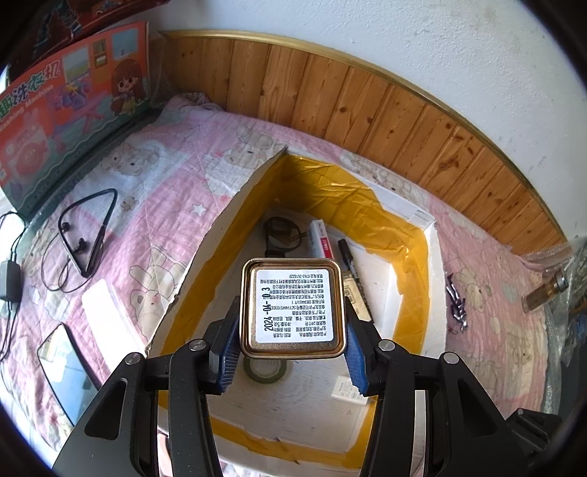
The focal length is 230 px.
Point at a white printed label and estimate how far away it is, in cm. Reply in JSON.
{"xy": [294, 308], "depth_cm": 9.6}
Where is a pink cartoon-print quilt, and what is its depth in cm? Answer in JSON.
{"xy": [176, 173], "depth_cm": 35.6}
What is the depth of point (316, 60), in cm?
36.4
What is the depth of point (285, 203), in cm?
33.5
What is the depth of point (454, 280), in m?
0.366
